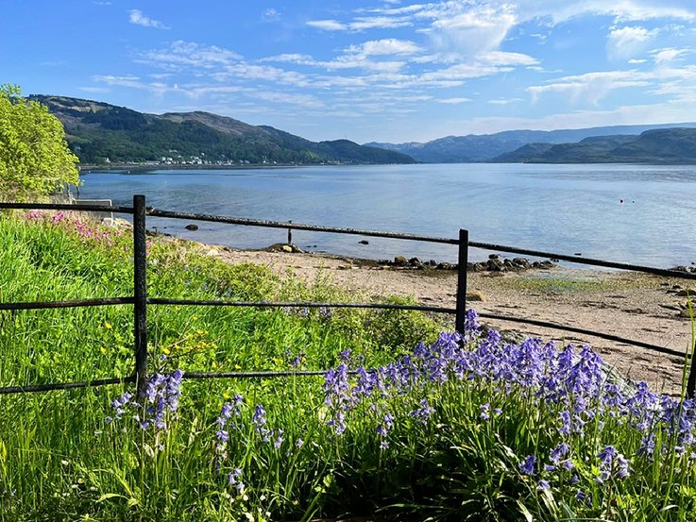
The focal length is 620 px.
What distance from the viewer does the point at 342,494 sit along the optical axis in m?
3.34

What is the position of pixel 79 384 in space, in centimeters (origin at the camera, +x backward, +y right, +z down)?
(-377, -164, 76)

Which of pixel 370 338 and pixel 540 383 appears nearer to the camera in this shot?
pixel 540 383

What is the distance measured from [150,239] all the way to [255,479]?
11.4 meters

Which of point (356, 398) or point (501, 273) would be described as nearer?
point (356, 398)

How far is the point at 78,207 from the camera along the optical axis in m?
4.30

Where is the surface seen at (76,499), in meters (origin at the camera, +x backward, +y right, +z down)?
(-2.81, -1.24, 1.09)

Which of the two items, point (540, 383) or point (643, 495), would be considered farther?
point (540, 383)

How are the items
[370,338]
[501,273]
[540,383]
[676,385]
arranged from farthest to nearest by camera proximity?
[501,273] → [676,385] → [370,338] → [540,383]

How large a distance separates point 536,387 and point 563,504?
0.89 metres

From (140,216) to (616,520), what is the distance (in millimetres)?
3169

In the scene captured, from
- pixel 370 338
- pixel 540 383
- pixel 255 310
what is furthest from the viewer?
pixel 370 338

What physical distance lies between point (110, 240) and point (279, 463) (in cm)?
906

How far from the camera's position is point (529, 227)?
54406 millimetres

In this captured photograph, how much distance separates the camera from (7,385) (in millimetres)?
4098

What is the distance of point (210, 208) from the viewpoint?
71188 mm

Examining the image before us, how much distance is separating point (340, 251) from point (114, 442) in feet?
112

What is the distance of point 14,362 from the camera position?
475cm

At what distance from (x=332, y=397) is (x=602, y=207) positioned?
76564 millimetres

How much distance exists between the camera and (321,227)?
4918 mm

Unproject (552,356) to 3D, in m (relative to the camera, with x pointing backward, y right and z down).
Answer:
(-3.27, 1.09, 0.51)

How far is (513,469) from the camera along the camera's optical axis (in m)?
2.86

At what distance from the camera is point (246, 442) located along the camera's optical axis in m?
3.23
